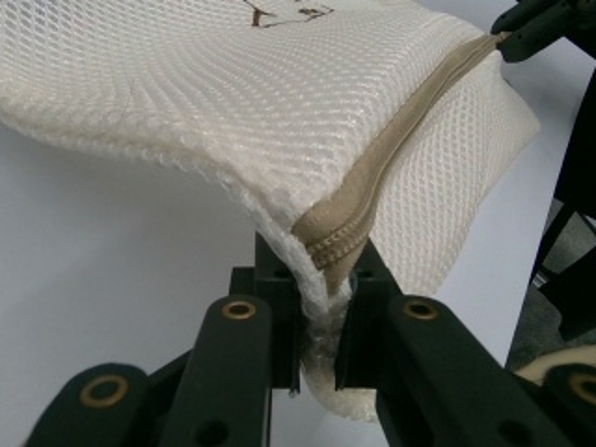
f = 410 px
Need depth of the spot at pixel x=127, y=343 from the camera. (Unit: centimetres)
The spot at pixel x=127, y=343 sits about 11cm away.
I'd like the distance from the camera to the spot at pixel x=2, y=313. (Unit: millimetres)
Depth: 103mm.
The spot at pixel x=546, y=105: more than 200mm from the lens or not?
yes
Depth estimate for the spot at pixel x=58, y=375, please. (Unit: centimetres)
Looks like 10cm.
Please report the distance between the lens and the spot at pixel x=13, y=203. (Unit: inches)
Somewhere near 5in.
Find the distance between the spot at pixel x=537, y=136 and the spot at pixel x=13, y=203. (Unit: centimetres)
Roughly 31cm.
